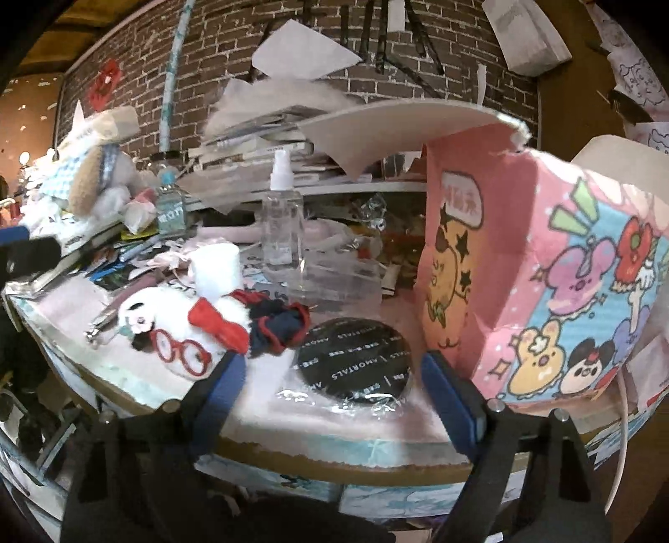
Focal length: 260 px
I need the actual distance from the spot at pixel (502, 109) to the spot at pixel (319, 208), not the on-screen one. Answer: 649 millimetres
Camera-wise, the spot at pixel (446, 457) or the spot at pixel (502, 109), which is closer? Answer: the spot at pixel (446, 457)
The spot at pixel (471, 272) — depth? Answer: 108 millimetres
